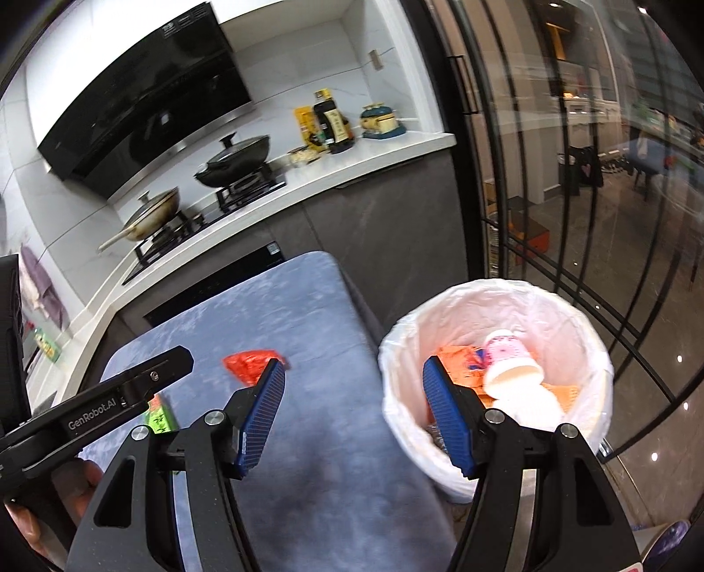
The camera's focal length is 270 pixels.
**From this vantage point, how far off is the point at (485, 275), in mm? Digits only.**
1115

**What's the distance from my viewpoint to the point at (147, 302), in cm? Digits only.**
76.1

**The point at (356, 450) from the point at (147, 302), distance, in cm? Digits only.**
91.1

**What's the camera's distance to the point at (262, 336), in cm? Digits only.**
38.4

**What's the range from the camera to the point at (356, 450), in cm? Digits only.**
22.4

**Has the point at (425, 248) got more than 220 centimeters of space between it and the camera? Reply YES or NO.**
NO

